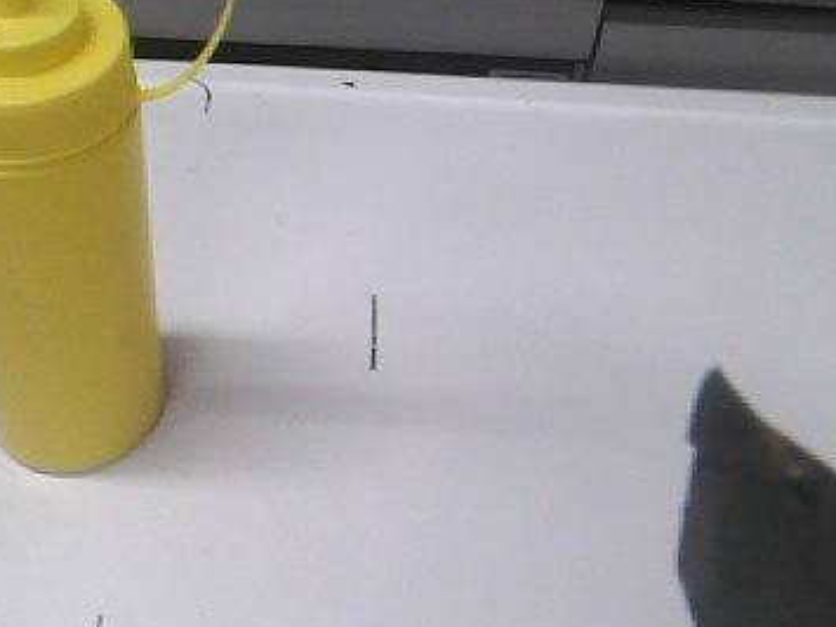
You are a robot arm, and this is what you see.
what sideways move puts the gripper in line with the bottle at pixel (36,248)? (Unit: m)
0.072m left, roughly.
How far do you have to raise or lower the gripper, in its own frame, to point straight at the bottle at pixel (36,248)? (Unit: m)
Shift 0.055m down.
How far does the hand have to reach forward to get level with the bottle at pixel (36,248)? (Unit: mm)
Still 195mm.
